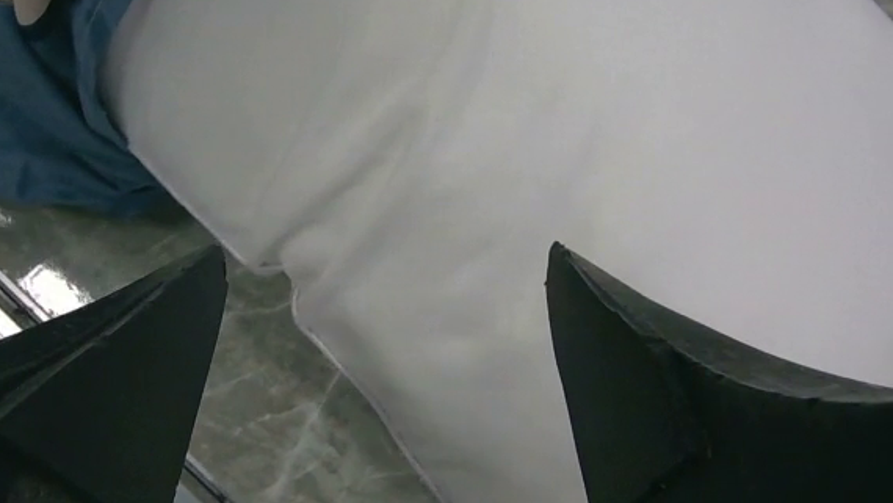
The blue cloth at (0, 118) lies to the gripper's left.
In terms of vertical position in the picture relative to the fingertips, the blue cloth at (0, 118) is further up.
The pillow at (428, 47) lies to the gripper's right.
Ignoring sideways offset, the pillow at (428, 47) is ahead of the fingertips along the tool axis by 8.2 centimeters.
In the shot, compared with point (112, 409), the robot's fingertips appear higher.
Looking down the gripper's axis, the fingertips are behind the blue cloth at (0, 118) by 13.4 centimeters.
